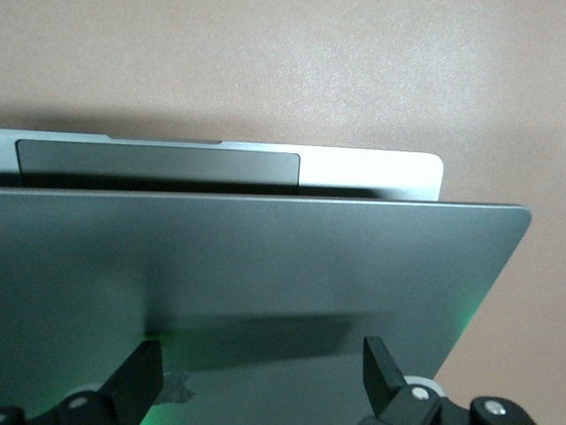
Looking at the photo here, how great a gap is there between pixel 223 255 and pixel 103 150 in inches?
3.31

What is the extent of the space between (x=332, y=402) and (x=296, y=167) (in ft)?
0.443

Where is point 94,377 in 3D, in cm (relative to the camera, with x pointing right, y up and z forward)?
(-8.7, -7.3, 15.4)

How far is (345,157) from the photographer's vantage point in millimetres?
186

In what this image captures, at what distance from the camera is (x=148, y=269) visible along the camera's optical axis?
132mm

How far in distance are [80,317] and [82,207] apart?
51 millimetres

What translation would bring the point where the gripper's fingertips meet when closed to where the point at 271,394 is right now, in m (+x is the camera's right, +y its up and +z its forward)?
(0.003, -0.033, 0.019)

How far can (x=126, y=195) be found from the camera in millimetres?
116

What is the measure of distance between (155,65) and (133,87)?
0.015 metres

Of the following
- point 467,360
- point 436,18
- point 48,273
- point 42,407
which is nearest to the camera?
point 48,273

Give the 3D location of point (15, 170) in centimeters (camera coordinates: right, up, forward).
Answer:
(-12.7, 2.1, 15.9)

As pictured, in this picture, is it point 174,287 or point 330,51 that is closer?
point 174,287

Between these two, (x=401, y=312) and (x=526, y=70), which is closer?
(x=401, y=312)

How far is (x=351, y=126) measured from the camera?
18.8 cm

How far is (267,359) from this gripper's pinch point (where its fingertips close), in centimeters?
1.0

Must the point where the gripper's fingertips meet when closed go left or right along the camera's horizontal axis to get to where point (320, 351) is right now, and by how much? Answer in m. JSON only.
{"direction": "right", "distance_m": 0.028}

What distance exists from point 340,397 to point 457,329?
7.5cm

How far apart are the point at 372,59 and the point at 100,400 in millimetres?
189

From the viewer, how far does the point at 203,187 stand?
17.7cm

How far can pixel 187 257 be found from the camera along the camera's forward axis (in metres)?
0.132

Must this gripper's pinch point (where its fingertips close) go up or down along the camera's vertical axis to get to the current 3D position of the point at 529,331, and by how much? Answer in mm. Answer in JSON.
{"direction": "down", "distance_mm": 23}

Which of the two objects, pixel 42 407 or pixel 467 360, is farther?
pixel 467 360

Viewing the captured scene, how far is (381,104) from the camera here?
18.7 centimetres

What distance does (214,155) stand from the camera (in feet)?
0.570

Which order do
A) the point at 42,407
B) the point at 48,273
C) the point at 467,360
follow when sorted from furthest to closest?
the point at 467,360
the point at 42,407
the point at 48,273

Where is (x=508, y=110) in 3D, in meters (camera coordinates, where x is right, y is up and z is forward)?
(0.131, 0.062, 0.200)

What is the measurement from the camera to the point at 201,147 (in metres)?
0.172
